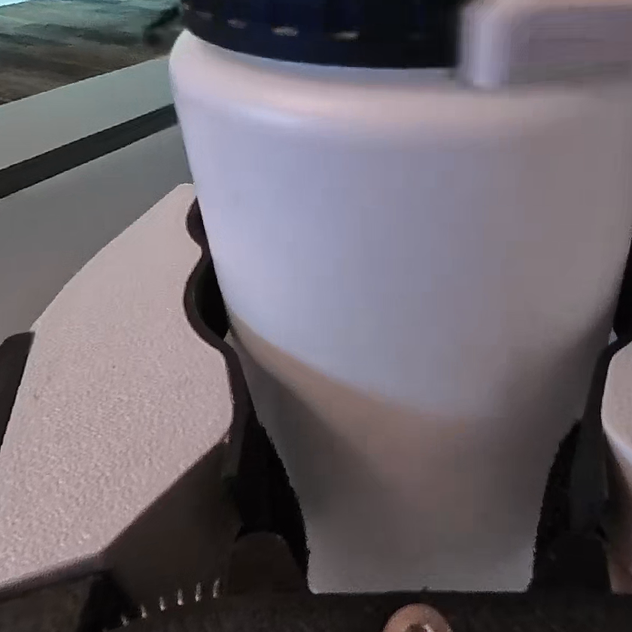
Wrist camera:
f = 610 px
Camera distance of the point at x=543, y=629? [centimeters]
5.2 centimeters.
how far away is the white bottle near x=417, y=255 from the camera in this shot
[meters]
Close to 0.069 meters.
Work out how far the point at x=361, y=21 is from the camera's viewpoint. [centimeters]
5.7 centimeters.
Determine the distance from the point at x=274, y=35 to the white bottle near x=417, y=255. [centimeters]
Approximately 2.9 centimeters.
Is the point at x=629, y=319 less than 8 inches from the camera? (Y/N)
Y
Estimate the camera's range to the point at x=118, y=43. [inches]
Depth: 139.1 inches.
